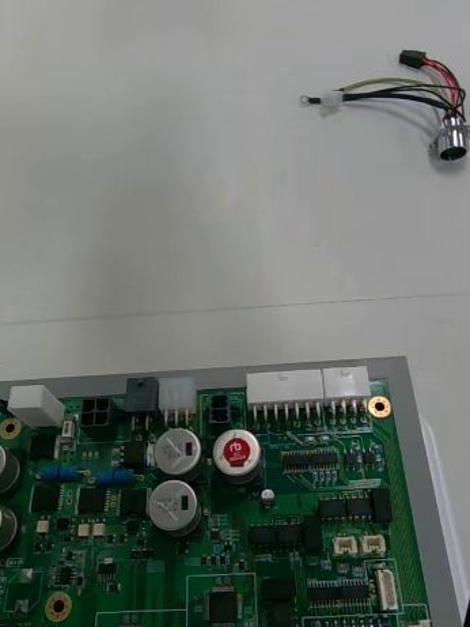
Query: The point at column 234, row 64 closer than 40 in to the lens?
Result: Yep.
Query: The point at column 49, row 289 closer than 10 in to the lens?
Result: Nope.
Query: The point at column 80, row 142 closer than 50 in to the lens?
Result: Yep.
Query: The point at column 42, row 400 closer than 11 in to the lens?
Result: Yep.
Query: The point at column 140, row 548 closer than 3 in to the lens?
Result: Nope.
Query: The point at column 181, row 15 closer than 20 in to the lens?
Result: Nope.
